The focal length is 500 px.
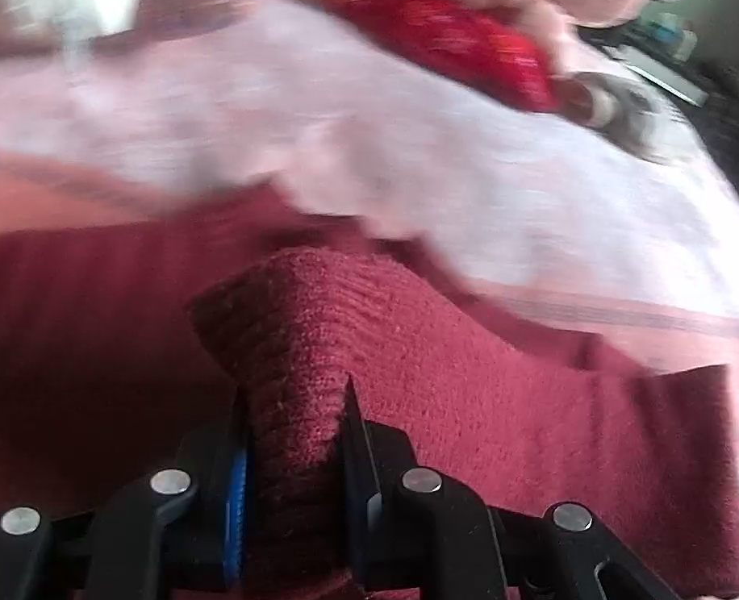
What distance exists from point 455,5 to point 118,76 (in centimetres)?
42.9

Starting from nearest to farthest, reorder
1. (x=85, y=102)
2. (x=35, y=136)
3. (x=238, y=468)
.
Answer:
(x=238, y=468)
(x=35, y=136)
(x=85, y=102)

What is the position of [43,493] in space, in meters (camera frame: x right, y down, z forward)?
(-0.121, 0.079, 0.151)

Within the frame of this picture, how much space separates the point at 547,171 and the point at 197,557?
18.02 inches

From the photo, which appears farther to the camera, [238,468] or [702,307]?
[702,307]

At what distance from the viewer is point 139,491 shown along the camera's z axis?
0.071 m

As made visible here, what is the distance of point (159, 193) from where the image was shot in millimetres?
270

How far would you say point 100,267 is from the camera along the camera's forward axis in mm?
217

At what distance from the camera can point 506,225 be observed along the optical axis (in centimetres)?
36.8

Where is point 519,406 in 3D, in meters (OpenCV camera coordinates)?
(0.070, 0.049, 0.218)

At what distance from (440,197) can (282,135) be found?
0.126 m

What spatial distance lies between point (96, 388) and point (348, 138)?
0.271 m

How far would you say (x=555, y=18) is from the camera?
1.899 ft

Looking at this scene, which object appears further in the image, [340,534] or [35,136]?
[35,136]

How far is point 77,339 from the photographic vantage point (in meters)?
0.192

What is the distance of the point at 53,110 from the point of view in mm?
284

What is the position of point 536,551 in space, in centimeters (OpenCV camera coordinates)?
(2.8, 4.1, 7.1)

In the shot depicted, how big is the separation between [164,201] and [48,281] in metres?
0.091

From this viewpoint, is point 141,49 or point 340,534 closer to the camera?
point 340,534

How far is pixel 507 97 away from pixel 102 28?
0.426m

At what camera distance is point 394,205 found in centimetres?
34.1

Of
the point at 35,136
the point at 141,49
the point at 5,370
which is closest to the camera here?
the point at 5,370

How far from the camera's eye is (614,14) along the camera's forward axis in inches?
22.40
